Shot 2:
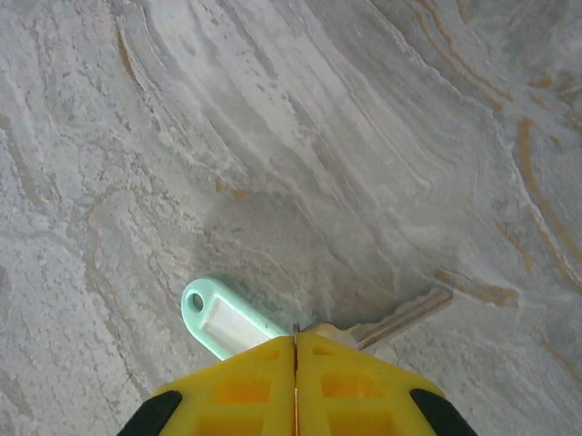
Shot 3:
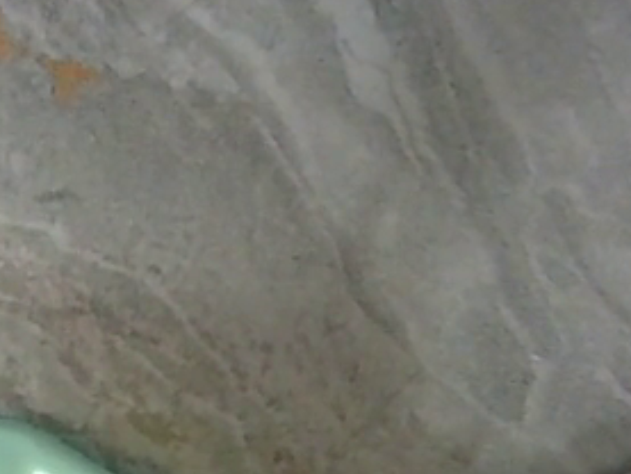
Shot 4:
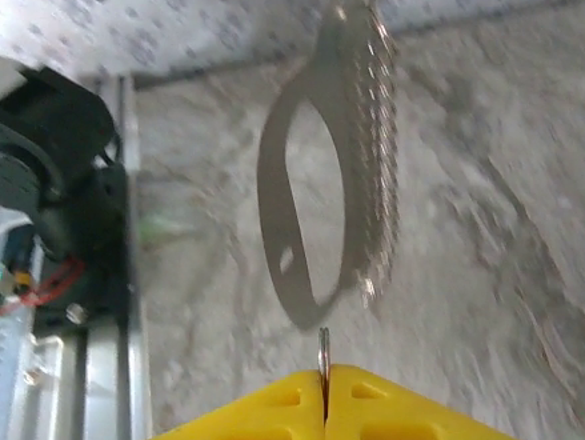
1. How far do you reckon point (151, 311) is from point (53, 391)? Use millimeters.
About 83 mm
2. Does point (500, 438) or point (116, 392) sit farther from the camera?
Point (116, 392)
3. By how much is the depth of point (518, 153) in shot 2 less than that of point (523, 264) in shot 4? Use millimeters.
298 mm
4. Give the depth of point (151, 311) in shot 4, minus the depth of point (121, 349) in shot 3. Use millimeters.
315 mm
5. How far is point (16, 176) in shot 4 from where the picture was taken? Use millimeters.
About 366 mm
